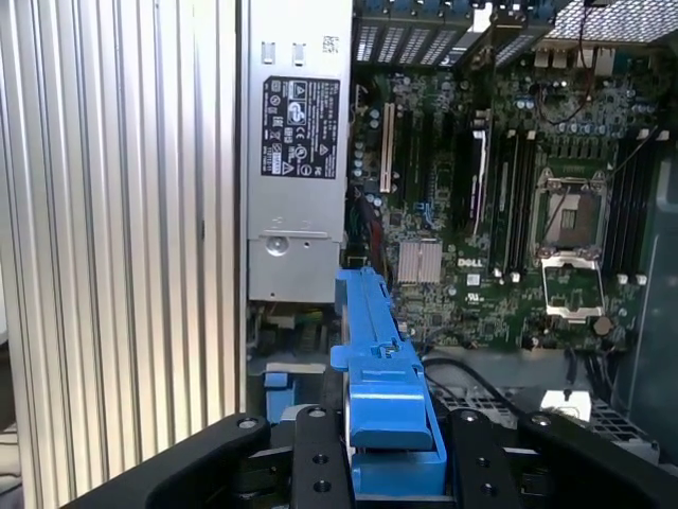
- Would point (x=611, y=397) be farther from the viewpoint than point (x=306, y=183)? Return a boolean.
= True
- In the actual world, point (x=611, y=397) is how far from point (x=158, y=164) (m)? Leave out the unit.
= 0.570
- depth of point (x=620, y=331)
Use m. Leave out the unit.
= 0.461
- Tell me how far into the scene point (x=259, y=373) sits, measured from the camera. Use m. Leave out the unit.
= 0.315
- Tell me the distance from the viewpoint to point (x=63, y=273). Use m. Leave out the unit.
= 0.463
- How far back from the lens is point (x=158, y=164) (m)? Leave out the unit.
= 0.447
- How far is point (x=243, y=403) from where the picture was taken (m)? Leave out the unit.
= 0.309
